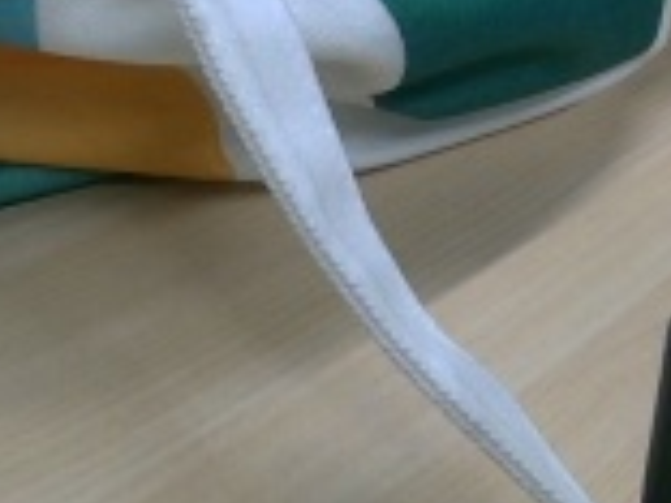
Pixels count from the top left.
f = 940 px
Q: Compare the depth of the surface at column 432, row 298 and the surface at column 380, row 255. Which is farther?
A: The surface at column 432, row 298.
Q: Can you tell if the white strap at column 384, row 281 is more than 3 in away from the camera? Answer yes or no.
A: Yes.
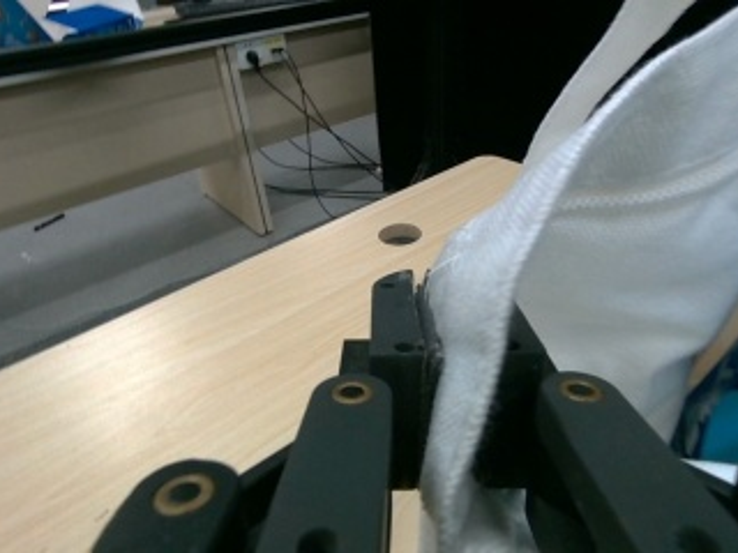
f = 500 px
Q: Compare the depth of the surface at column 270, row 351 and the surface at column 457, row 139. Which is farther?
A: The surface at column 457, row 139.
Q: Can you tell if the surface at column 14, row 61 is more than 20 in away from the camera? Answer yes or no.
A: Yes.
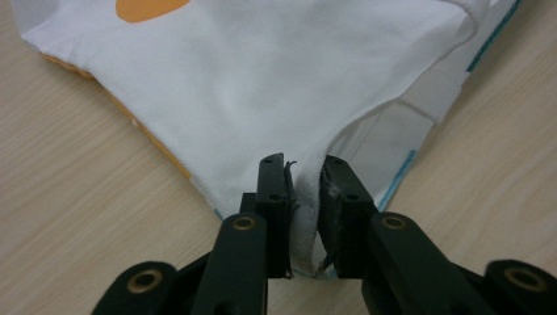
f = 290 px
Q: Compare the depth of the surface at column 46, row 129 and the white cloth tote bag at column 263, row 85. Which is farther?
A: The surface at column 46, row 129.
Q: Can you tell if the surface at column 442, row 67 is more than 3.9 in away from the camera? Answer yes or no.
A: Yes.
